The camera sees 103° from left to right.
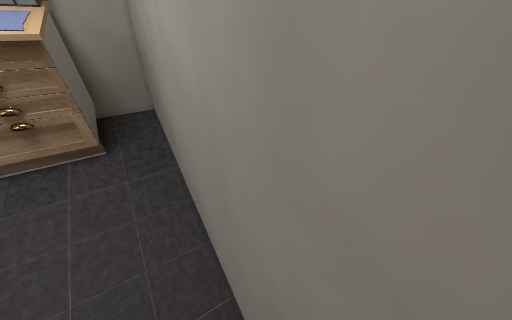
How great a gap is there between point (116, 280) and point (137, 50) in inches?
67.50

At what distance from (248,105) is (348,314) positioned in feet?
1.16

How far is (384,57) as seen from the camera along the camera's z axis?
15.5cm

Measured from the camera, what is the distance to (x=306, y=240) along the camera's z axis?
1.062 feet

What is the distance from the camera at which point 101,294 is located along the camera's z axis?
1.04 meters

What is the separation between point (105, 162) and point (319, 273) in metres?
1.82

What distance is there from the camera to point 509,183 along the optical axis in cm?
11.8

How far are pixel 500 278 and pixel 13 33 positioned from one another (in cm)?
163.3

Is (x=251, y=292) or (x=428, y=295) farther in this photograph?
(x=251, y=292)

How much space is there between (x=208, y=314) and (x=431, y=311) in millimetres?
1163

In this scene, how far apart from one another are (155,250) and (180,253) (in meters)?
0.15

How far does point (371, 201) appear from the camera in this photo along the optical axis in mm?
201

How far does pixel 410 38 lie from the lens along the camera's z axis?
0.14 meters

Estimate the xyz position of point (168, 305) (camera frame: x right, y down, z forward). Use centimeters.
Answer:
(-45.2, 75.1, 105.1)

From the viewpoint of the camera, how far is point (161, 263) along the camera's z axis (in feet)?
3.86

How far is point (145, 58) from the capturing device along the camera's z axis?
152.7 cm

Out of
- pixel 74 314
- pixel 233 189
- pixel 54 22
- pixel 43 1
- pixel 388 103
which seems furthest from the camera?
pixel 54 22

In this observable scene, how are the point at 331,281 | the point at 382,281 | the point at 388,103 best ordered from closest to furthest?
the point at 388,103
the point at 382,281
the point at 331,281

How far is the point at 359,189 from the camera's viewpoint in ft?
0.69

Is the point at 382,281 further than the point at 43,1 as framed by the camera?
No

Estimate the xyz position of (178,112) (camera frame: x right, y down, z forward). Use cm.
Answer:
(-37.4, -22.9, 98.1)

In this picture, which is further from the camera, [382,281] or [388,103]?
[382,281]

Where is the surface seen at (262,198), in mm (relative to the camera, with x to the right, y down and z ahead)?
(14, 80, 423)
